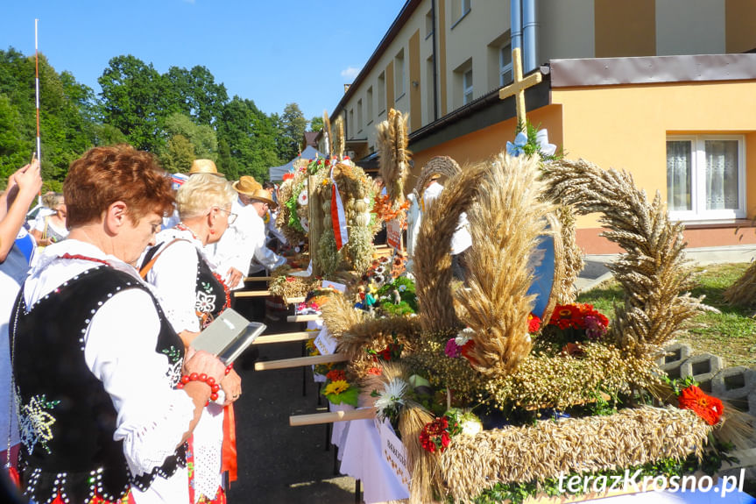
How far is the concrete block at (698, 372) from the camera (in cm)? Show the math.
Edges: (685, 359), (715, 375)
Real size: about 19.7 cm
Size in the image = sqrt((715 - 685)^2 + (375 - 359)^2) = 34 px
Focal length: about 480 px
Distance from the camera = focal length * real size / size in the image = 480 * 19.7 / 34 = 278.1 cm
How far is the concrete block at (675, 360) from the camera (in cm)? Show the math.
Edges: (685, 344), (669, 376)
Real size: about 21.8 cm
Size in the image = sqrt((685 - 669)^2 + (376 - 344)^2) = 36 px
Distance from the camera = focal length * real size / size in the image = 480 * 21.8 / 36 = 290.7 cm
